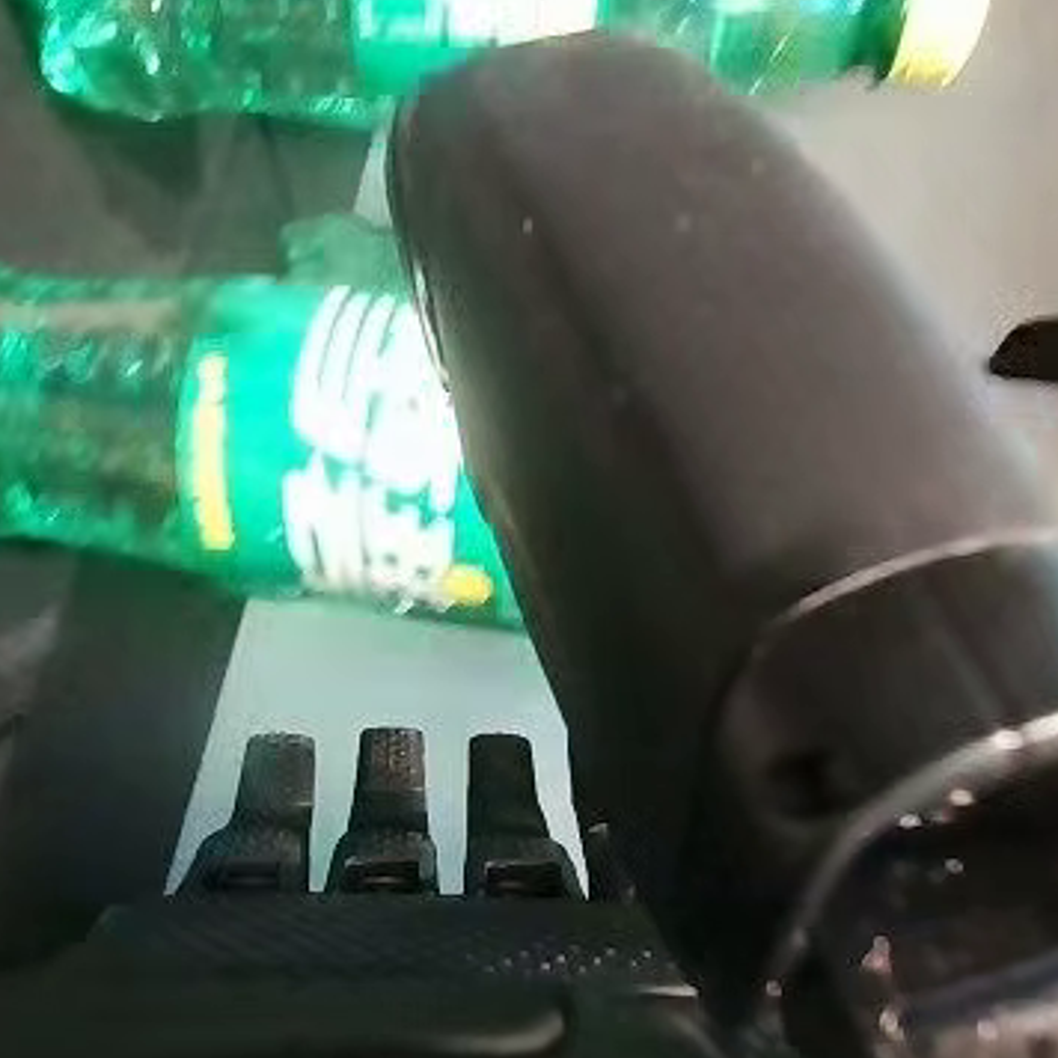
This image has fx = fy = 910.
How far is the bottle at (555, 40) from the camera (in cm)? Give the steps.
Physical span ~ 22.6 cm
Edge pixels: (40, 40), (976, 40)
Span in the image = 976 - 40 = 936 px
Depth = focal length * physical span / span in the image = 910 * 22.6 / 936 = 22.0 cm
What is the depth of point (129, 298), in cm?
17.3
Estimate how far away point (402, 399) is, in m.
0.150
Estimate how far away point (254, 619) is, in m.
0.334
